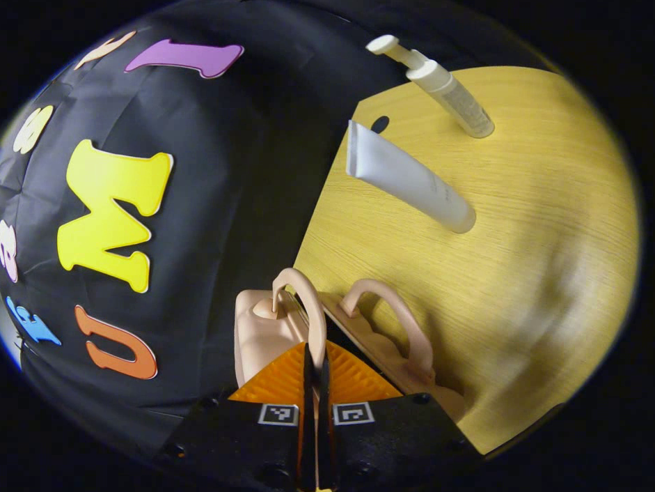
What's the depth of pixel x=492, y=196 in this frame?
0.163 m.

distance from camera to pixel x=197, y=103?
0.282 m.

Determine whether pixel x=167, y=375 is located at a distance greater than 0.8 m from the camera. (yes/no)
No.

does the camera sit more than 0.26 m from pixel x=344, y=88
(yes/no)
Yes.

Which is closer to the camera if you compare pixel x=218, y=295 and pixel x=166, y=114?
Pixel x=166, y=114.

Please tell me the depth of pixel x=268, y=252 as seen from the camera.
0.448 m.

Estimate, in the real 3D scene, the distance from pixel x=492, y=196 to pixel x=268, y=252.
0.406 m.

